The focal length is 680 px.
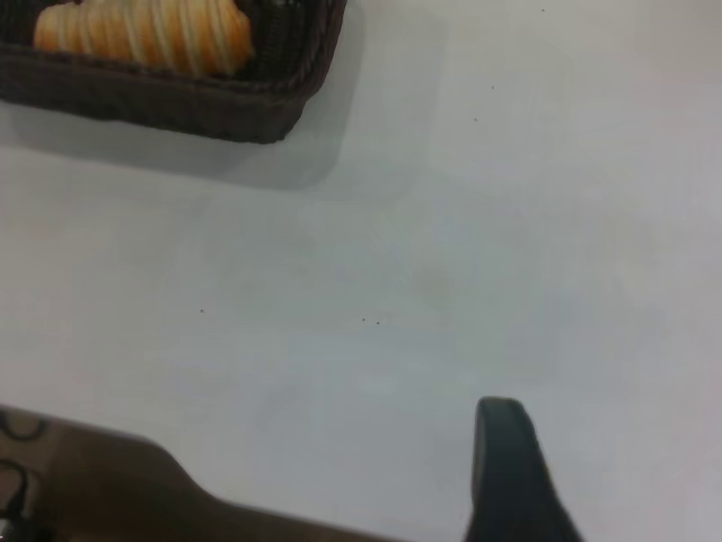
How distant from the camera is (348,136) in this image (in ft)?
1.74

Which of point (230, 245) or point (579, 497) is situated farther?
point (230, 245)

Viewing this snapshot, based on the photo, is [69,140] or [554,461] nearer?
[554,461]

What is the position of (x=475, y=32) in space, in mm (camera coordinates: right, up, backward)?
(101, 206, -581)

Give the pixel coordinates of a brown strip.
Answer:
[102,498]

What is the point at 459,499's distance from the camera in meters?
0.41

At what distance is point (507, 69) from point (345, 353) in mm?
279

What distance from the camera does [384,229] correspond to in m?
0.49

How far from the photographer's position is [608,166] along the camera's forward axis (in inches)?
20.43

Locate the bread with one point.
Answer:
[147, 35]

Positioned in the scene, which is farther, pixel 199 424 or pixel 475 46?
pixel 475 46

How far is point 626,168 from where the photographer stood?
51.8cm

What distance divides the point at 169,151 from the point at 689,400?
0.40m

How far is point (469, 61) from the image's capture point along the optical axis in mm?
566

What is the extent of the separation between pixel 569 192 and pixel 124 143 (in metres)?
0.34

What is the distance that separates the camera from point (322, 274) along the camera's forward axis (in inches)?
18.72

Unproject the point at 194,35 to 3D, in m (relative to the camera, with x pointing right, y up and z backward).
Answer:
(-0.113, 0.171, -0.489)

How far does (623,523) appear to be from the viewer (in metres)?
0.40

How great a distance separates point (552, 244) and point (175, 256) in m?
0.27
